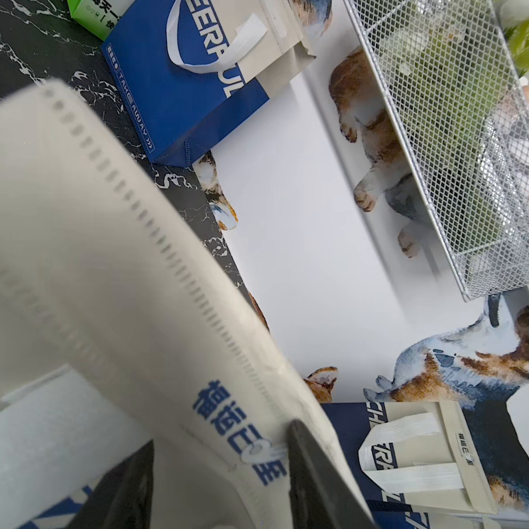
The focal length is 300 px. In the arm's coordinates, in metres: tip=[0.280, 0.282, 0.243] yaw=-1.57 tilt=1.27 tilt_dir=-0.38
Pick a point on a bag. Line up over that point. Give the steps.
Bag: pixel (188, 96)
Where the gripper would land: (224, 437)
Offset right in the picture ≈ 0.045 m, after correcting for the viewing angle (in raw pixels, the point is left of the landing spot)
Offset up in the picture ≈ 0.421 m
Picture right, in the arm's axes = (cos(yaw), sin(yaw)) = (cos(-1.57), sin(-1.57)) = (0.001, -1.000)
Picture up, in the arm's axes = (-sin(yaw), cos(yaw)) = (1.000, 0.001)
Move = offset right × picture right + offset up × picture up = 0.045 × (0.001, -1.000) + 0.421 × (1.000, 0.001) = (0.421, -0.045) m
Goal = tip + move = (0.280, 0.282) + (0.421, -0.045) = (0.701, 0.237) m
Distance to move = √(0.421² + (-0.045)²) = 0.423 m
Lined up already (within 0.02 m)? 0.423 ≥ 0.02, so no
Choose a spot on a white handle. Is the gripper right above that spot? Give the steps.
White handle: pixel (250, 31)
Where the gripper would land: (224, 437)
Offset right in the picture ≈ 0.044 m
Offset up in the picture ≈ 0.426 m
Picture right, in the arm's axes = (cos(yaw), sin(yaw)) = (cos(-1.57), sin(-1.57)) = (0.001, -1.000)
Picture up, in the arm's axes = (-sin(yaw), cos(yaw)) = (1.000, 0.001)
Move = offset right × picture right + offset up × picture up = 0.044 × (0.001, -1.000) + 0.426 × (1.000, 0.001) = (0.426, -0.044) m
Goal = tip + move = (0.280, 0.282) + (0.426, -0.044) = (0.706, 0.238) m
Distance to move = √(0.426² + (-0.044)²) = 0.428 m
Lined up (within 0.02 m)? 0.428 ≥ 0.02, so no
